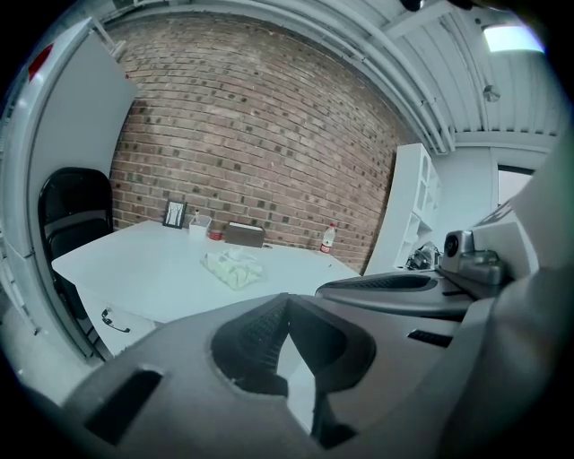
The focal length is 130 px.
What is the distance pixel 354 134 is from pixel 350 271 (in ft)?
3.395

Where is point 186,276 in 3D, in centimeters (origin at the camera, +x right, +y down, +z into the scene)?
(-28.5, 13.7, 31.8)

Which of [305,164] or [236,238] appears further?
[305,164]

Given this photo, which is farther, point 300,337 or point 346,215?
point 346,215

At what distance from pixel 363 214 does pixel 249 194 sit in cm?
95.6

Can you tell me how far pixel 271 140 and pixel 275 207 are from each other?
40.8cm

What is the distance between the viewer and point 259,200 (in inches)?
30.70

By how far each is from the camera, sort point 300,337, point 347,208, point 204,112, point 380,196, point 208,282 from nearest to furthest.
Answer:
point 300,337 → point 208,282 → point 204,112 → point 347,208 → point 380,196

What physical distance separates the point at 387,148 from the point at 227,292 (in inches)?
66.31

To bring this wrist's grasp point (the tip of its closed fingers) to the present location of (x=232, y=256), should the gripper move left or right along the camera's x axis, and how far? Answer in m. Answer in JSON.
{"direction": "left", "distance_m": 0.170}

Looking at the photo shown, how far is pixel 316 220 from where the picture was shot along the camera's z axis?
0.940 metres

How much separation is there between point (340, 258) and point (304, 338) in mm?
1148

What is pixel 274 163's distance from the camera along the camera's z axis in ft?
2.478

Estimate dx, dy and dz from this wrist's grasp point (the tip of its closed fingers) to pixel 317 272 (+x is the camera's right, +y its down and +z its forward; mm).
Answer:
(128, 152, 485)

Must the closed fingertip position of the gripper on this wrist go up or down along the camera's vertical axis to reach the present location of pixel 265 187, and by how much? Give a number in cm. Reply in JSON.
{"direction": "up", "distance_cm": 29.2}

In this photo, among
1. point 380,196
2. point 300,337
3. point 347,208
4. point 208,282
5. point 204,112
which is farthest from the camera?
point 380,196

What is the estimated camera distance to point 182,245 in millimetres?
477

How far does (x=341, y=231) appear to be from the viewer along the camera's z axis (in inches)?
41.27

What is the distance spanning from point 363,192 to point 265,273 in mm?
1036

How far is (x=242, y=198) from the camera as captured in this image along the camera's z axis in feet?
2.443

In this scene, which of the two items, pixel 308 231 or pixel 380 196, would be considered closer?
pixel 308 231

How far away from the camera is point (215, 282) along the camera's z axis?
1.126 ft

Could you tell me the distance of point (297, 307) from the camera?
88 mm

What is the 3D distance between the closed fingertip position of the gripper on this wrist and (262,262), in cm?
47.7

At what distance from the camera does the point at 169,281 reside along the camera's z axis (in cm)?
27.2

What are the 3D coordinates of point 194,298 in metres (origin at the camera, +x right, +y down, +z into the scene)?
(-0.220, 0.165, 0.261)

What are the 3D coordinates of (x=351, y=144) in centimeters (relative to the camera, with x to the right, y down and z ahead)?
(49.6, -65.1, 89.9)
